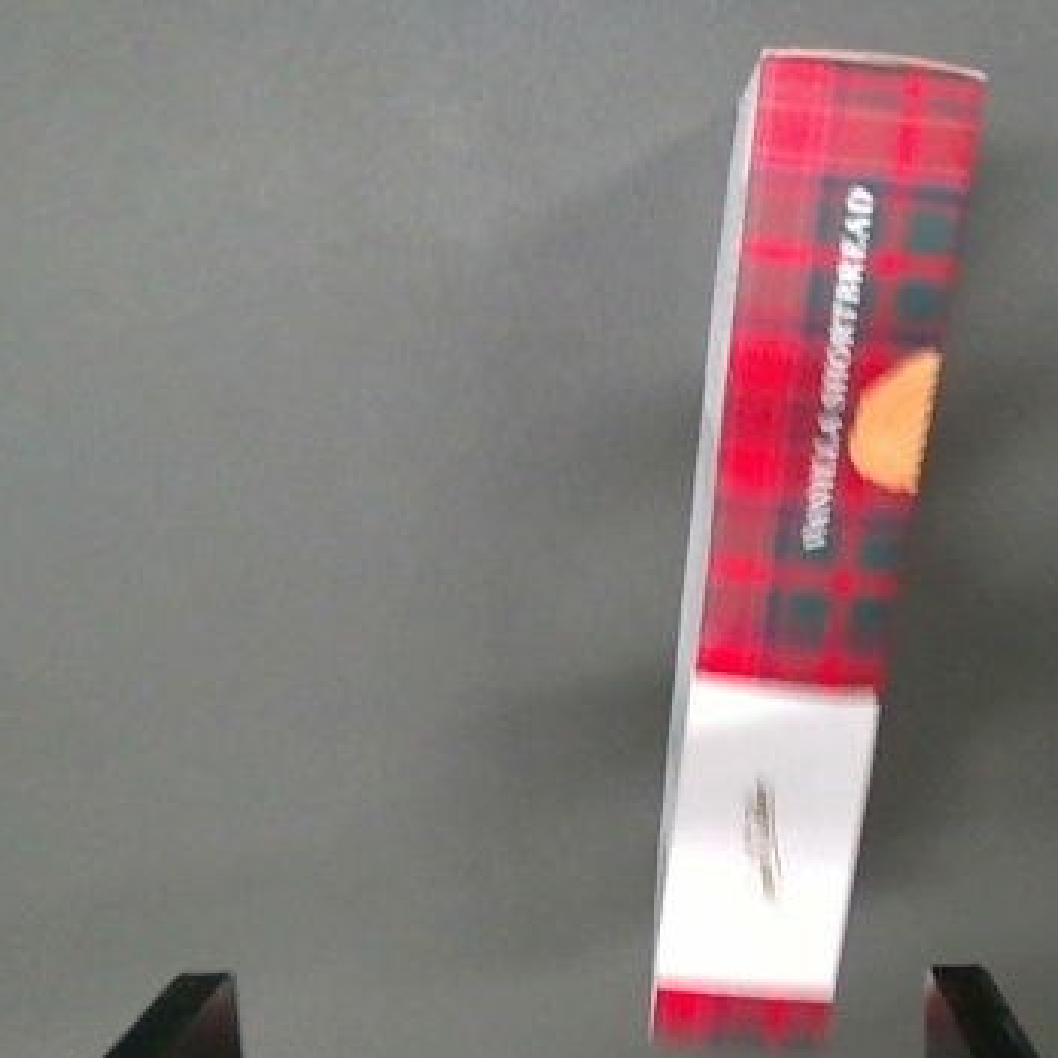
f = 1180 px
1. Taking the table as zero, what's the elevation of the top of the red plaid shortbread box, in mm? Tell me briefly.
The top of the red plaid shortbread box is 100 millimeters above the table.
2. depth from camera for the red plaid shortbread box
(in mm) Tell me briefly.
Looking through the camera, the red plaid shortbread box is about 210 millimeters away.
